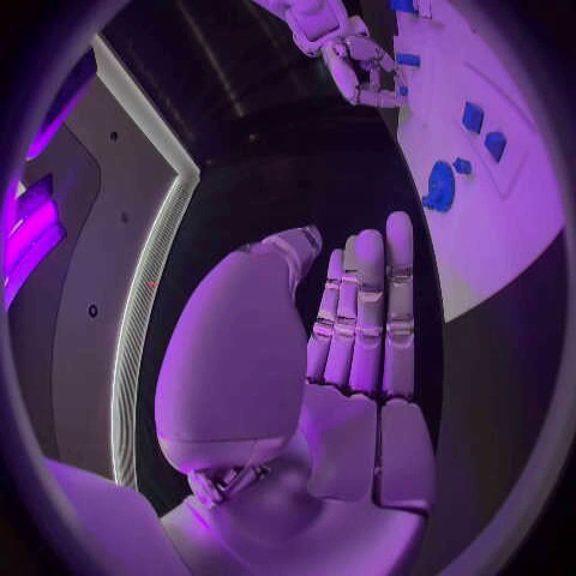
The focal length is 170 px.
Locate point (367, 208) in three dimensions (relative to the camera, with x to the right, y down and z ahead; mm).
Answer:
(345, -284, 643)

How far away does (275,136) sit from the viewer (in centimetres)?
107.8

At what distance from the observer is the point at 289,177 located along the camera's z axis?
87.8 cm

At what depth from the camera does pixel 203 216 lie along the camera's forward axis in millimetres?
1126

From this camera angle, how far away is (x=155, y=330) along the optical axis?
0.994 metres

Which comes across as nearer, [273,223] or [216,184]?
[273,223]

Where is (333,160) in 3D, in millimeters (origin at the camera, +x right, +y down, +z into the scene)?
(242, -578, 795)

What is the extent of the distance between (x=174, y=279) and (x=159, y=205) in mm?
652

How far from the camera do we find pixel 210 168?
1.360 metres

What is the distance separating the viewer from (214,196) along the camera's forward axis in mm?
1150

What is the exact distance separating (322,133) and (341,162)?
1.009 ft

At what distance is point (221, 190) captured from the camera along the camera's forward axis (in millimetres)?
1134

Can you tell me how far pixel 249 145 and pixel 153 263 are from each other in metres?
1.161

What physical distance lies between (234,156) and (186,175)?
0.559 m

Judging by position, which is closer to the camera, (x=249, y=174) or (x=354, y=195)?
(x=354, y=195)

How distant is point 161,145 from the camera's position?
1016 millimetres

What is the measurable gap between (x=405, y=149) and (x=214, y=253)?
1.005 meters

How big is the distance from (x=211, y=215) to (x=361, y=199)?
1.002 m

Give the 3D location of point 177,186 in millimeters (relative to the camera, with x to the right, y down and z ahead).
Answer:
(-1102, -793, 1248)

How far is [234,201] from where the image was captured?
1017 millimetres

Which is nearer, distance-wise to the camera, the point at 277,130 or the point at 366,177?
the point at 366,177
